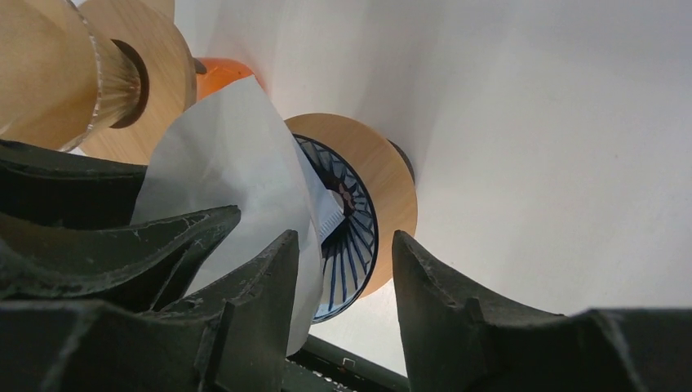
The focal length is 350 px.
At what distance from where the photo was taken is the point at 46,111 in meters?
0.182

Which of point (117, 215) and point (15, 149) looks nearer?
point (15, 149)

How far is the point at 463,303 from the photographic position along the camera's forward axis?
0.073m

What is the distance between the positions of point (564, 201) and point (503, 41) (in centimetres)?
15.1

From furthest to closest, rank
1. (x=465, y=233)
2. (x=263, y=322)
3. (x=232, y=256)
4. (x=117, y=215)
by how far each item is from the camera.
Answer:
(x=465, y=233) → (x=232, y=256) → (x=117, y=215) → (x=263, y=322)

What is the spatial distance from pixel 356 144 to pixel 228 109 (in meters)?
0.084

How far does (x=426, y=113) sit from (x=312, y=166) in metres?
0.200

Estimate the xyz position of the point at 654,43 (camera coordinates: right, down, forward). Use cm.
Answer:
(24.2, -12.1, 27.6)

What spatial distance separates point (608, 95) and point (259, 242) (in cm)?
30.5

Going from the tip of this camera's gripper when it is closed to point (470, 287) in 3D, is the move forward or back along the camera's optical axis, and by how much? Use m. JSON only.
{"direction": "back", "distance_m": 0.063}

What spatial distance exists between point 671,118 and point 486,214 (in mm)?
160

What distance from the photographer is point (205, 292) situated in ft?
0.270

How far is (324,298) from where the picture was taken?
17.0 cm

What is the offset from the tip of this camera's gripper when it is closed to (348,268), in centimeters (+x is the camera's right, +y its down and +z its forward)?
(0.1, 1.7, 1.8)

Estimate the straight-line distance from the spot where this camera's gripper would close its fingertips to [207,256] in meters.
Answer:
0.063

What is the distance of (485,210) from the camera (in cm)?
32.9

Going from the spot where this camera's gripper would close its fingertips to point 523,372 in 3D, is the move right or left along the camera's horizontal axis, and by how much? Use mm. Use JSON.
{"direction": "right", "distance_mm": 25}

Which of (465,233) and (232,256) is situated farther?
(465,233)

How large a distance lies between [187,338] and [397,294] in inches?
3.83

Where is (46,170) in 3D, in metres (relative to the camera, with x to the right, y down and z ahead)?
(-0.094, -0.008, 0.108)

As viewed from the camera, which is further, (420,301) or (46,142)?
(46,142)

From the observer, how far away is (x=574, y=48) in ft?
0.955

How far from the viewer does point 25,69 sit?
0.606 feet

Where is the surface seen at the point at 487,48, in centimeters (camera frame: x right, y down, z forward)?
(12.2, -13.0, 30.9)

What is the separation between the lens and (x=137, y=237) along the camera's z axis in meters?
0.107

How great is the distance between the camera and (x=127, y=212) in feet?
0.480

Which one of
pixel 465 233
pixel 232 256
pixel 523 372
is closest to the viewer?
pixel 523 372
